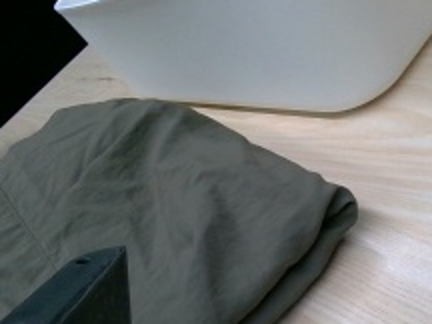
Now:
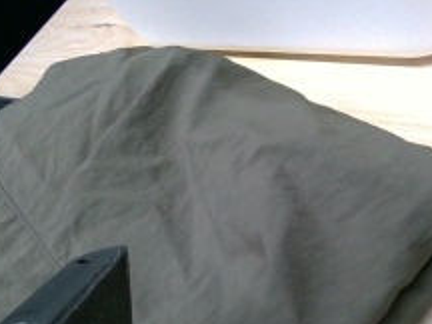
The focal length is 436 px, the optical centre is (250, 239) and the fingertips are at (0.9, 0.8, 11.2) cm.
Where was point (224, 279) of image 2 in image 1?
[171, 267]
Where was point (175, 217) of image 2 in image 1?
[142, 225]
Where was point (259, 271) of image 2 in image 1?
[190, 255]
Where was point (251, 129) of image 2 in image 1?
[198, 160]
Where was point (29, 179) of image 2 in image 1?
[32, 196]
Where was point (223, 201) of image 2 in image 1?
[173, 210]
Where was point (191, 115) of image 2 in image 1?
[160, 150]
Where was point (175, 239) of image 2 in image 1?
[140, 241]
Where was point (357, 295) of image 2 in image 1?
[253, 269]
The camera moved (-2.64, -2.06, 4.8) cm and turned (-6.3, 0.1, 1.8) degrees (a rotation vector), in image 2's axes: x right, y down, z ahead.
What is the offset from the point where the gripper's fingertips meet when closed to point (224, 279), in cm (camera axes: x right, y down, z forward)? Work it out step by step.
In image 1: (171, 267)
Lens distortion: small
Without the rotation = (171, 267) rotated by (6.3, -0.1, -1.8) degrees = (170, 221)
Parallax in y = 221 - 279 = -58 px
Pixels from centre = 221 - 239 = -18 px
Depth = (focal length * move down - pixels from centre * move ahead) / parallax = (436 * (-2.06) - (-18) * 4.8) / (-58) = (-898.16 - (-86.4)) / (-58) = -811.76 / (-58) = 14.0 cm
Right of the camera = (x - centre x) * depth / focal length = (224 - 250) * 14.0 / 436 = -0.8 cm
Down from the camera = (y - centre y) * depth / focal length = (279 - 239) * 14.0 / 436 = 1.3 cm
Offset = (right, down, depth) - fingertips = (-0.8, 1.3, 14.0) - (0.9, 0.8, 11.2) = (-1.7, 0.5, 2.8) cm
Between the fingers? no
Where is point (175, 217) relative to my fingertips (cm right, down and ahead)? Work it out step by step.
In image 1: (142, 225)
Lens distortion: small
Without the rotation = (142, 225) rotated by (6.3, -0.1, -1.8) degrees = (139, 180)
Parallax in y = 180 - 217 = -37 px
Pixels from centre = 180 - 239 = -59 px
Depth = (focal length * move down - pixels from centre * move ahead) / parallax = (436 * (-2.06) - (-59) * 4.8) / (-37) = (-898.16 - (-283.2)) / (-37) = -614.96 / (-37) = 16.6 cm
Right of the camera = (x - centre x) * depth / focal length = (175 - 250) * 16.6 / 436 = -2.9 cm
Down from the camera = (y - centre y) * depth / focal length = (217 - 239) * 16.6 / 436 = -0.8 cm
Offset = (right, down, depth) - fingertips = (-2.9, -0.8, 16.6) - (0.9, 0.8, 11.2) = (-3.8, -1.6, 5.4) cm
Between the fingers? no
